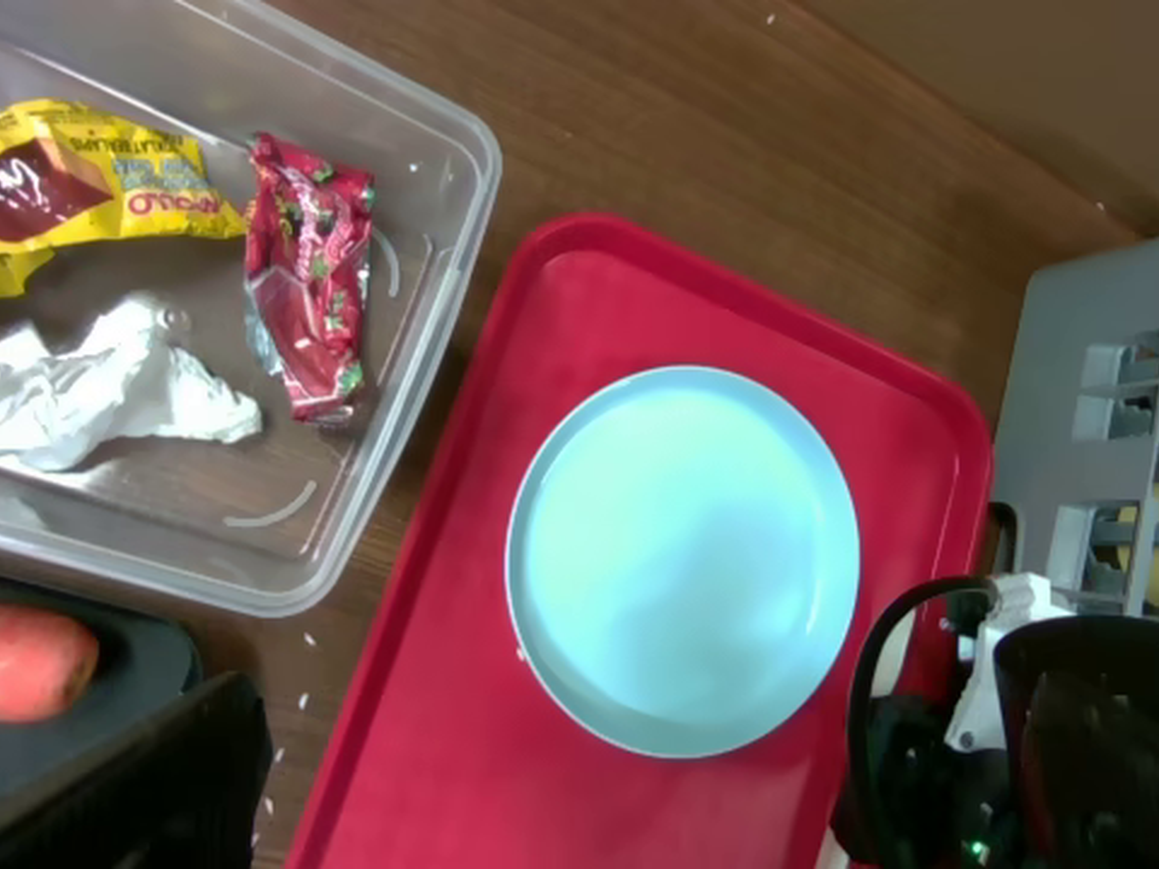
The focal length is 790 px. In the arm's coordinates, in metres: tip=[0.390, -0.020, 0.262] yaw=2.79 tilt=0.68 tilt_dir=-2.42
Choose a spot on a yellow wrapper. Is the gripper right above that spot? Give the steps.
Yellow wrapper: at (49, 191)
Where the gripper would land: (425, 586)
Offset right in the image: about -0.139 m
Offset up in the image: about 0.138 m
Image right, in the arm's axes = (cos(yaw), sin(yaw)) = (cos(2.79), sin(2.79)) = (-0.939, 0.344)
Image up, in the arm's axes = (-sin(yaw), cos(yaw)) = (-0.344, -0.939)
Move = offset right * image right + offset up * image up = -0.139 * (-0.939, 0.344) + 0.138 * (-0.344, -0.939) = (0.083, -0.177) m
New position = tip + move = (0.390, -0.020) + (0.083, -0.177) = (0.473, -0.197) m
Length of the move = sqrt(0.083^2 + (-0.177)^2) = 0.195 m
Lined up (within 0.02 m)? 0.195 >= 0.02, so no
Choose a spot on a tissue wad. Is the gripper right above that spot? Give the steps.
Tissue wad: at (85, 387)
Where the gripper would land: (425, 586)
Offset right in the image: about -0.131 m
Offset up in the image: about 0.075 m
Image right, in the arm's axes = (cos(yaw), sin(yaw)) = (cos(2.79), sin(2.79)) = (-0.939, 0.344)
Image up, in the arm's axes = (-sin(yaw), cos(yaw)) = (-0.344, -0.939)
Move = offset right * image right + offset up * image up = -0.131 * (-0.939, 0.344) + 0.075 * (-0.344, -0.939) = (0.097, -0.115) m
New position = tip + move = (0.390, -0.020) + (0.097, -0.115) = (0.487, -0.135) m
Length of the move = sqrt(0.097^2 + (-0.115)^2) = 0.150 m
Lined up (within 0.02 m)? 0.150 >= 0.02, so no
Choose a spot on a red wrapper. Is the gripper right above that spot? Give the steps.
Red wrapper: at (310, 266)
Where the gripper would land: (425, 586)
Offset right in the image: about -0.055 m
Offset up in the image: about 0.133 m
Image right, in the arm's axes = (cos(yaw), sin(yaw)) = (cos(2.79), sin(2.79)) = (-0.939, 0.344)
Image up, in the arm's axes = (-sin(yaw), cos(yaw)) = (-0.344, -0.939)
Move = offset right * image right + offset up * image up = -0.055 * (-0.939, 0.344) + 0.133 * (-0.344, -0.939) = (0.006, -0.144) m
New position = tip + move = (0.390, -0.020) + (0.006, -0.144) = (0.396, -0.164) m
Length of the move = sqrt(0.006^2 + (-0.144)^2) = 0.144 m
Lined up (within 0.02 m)? 0.144 >= 0.02, so no
